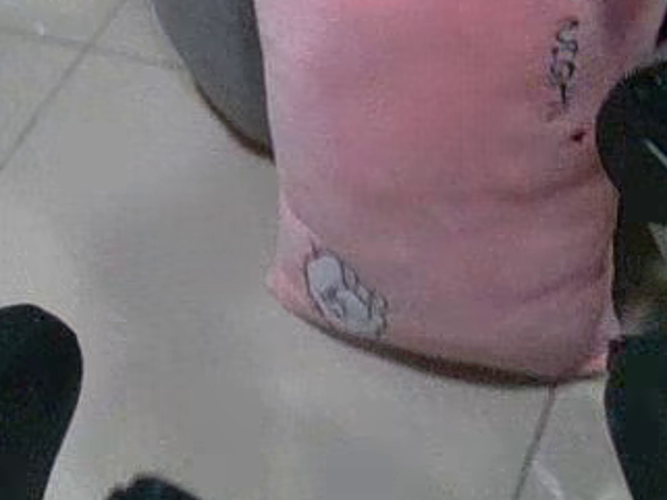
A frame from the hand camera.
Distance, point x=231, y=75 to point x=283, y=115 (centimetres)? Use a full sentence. The actual distance between point x=231, y=75 and point x=283, y=115 is close to 16.0 cm.
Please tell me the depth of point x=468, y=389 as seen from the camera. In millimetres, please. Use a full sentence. The distance from the camera to point x=468, y=389 is 682 mm.
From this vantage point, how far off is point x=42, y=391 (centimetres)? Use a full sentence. From the viewpoint of this photo, point x=42, y=391 is 8.7 cm away.
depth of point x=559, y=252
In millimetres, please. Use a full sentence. The estimated depth of point x=559, y=252 from the camera is 542 mm.
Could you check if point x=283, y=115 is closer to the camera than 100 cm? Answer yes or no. Yes.
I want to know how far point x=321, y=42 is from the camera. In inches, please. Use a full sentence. The range from the camera to point x=321, y=42 is 21.3 in.
